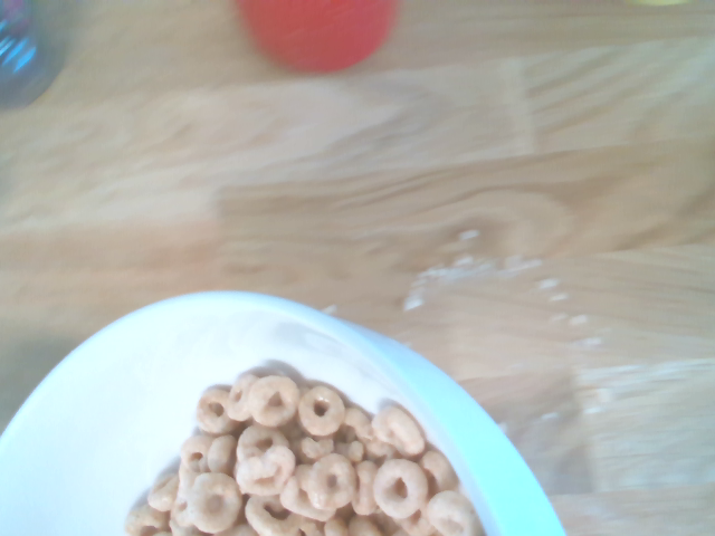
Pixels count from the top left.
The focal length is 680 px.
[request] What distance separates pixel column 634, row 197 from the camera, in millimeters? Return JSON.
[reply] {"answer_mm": 297}
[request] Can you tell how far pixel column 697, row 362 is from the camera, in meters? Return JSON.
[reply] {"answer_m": 0.285}
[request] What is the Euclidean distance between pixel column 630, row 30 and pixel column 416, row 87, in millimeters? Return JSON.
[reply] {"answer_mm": 101}
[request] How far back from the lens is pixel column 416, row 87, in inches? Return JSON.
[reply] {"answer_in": 12.2}
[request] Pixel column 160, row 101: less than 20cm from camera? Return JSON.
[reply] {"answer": false}
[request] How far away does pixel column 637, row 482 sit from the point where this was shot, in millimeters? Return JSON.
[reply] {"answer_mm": 273}
